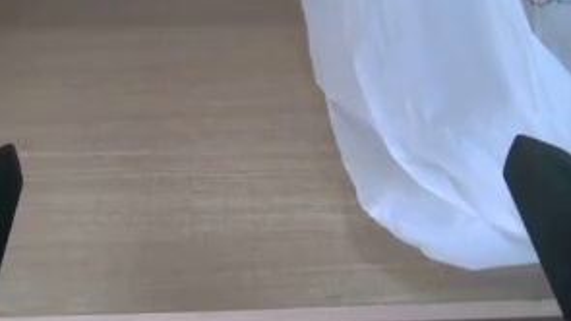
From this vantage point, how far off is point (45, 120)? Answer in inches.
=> 18.0 inches
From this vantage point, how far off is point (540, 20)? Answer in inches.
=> 20.0 inches
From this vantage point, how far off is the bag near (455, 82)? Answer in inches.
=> 15.0 inches
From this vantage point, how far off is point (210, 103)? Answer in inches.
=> 19.2 inches
